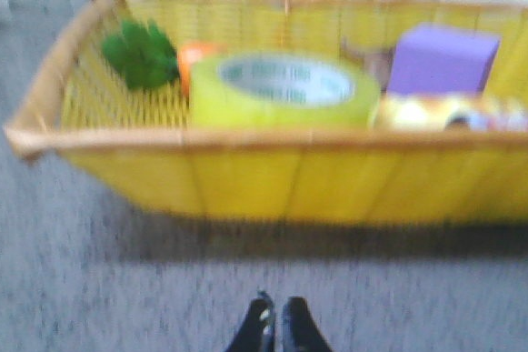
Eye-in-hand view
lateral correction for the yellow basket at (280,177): right 0.003m
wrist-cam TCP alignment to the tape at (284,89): right 0.010m; up 0.040m
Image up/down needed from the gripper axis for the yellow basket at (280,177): up
